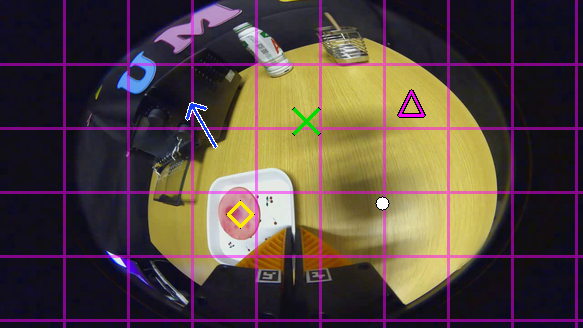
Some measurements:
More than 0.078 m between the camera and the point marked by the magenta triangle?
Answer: Yes.
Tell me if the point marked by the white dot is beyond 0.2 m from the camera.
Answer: No.
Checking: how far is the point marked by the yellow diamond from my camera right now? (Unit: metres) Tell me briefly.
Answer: Roughly 0.188 m.
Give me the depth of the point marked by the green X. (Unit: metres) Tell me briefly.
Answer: Around 0.203 m.
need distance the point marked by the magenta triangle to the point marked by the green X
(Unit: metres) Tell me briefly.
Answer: My estimate is 0.163 m.
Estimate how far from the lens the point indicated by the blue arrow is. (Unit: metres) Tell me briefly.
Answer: About 0.185 m from the camera.
